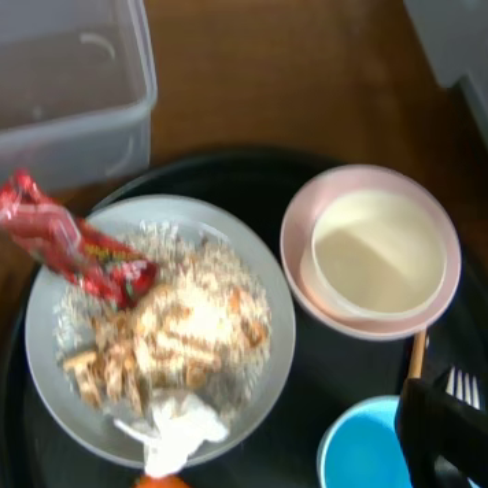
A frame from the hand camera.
Q: Suppose a sheet of paper hides the photo's left half. Would most of the crumpled red wrapper be hidden?
A: yes
Q: If you cut the photo in half but wanted to keep the crumpled red wrapper, which half would you throw away, right or left?
A: right
